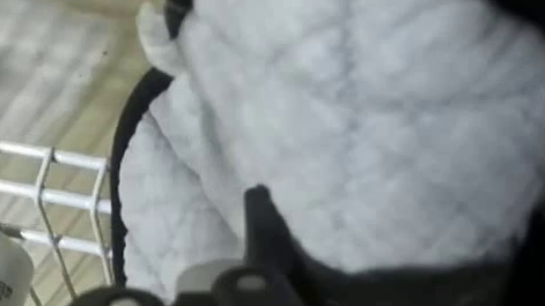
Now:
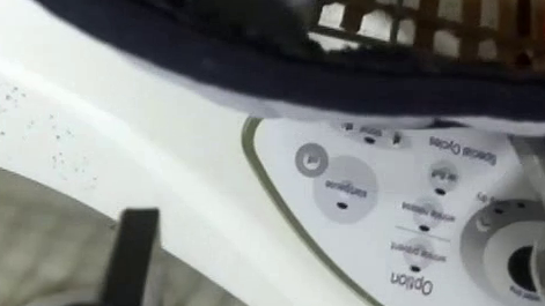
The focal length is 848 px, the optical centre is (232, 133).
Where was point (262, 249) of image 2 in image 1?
out of view
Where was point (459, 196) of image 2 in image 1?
out of view
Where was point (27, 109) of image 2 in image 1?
out of view
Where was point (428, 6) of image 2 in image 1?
out of view
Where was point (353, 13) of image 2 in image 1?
out of view
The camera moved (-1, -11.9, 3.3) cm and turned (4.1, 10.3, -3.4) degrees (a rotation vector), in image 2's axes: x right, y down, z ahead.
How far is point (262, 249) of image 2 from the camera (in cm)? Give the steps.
Match in image 1: out of view, so can't triangulate
Depth by eye ≈ 45.6 cm
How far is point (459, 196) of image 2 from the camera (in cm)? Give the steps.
Match in image 1: out of view, so can't triangulate
Depth by eye ≈ 47.2 cm
